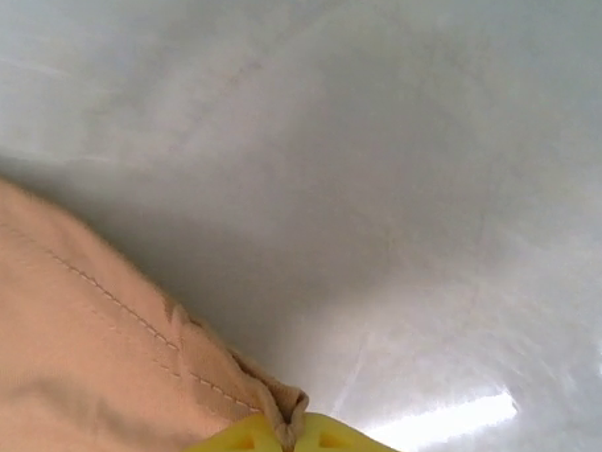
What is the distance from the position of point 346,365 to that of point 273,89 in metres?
0.06

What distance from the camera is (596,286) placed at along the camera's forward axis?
0.356 ft

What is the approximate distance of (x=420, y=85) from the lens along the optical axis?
104mm

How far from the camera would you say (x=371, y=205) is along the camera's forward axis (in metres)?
0.11

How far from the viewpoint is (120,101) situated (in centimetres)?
11.4

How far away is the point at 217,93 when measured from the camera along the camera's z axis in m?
0.11

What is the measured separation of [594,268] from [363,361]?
0.05m

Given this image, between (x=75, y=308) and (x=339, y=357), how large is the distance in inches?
2.61

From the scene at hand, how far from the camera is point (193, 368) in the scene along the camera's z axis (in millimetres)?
123

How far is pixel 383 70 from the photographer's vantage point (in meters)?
0.10

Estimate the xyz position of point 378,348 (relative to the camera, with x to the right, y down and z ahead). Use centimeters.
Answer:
(1.8, 2.8, 11.9)

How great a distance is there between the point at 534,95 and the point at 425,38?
0.02 metres

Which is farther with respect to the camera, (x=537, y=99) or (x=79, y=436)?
(x=79, y=436)

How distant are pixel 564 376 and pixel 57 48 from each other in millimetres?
133

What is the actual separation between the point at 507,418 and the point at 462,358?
0.71 inches

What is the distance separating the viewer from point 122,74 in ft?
0.37

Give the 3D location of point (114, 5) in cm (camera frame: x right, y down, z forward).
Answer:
(-3.9, -4.6, 10.9)

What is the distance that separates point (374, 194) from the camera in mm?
111

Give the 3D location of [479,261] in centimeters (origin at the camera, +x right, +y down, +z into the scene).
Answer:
(3.8, 0.7, 11.1)

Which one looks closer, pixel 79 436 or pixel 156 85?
pixel 156 85
